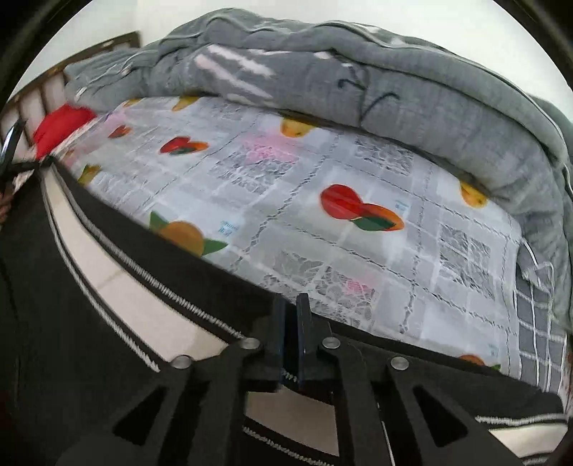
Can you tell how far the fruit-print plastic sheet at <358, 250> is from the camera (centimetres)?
16.4 centimetres
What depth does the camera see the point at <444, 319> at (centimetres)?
12.5 centimetres
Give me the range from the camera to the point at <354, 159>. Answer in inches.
9.3 inches
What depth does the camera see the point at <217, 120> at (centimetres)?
29.3 centimetres
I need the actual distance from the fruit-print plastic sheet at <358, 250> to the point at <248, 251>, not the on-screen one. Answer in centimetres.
8.2 centimetres
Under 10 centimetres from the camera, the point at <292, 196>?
no
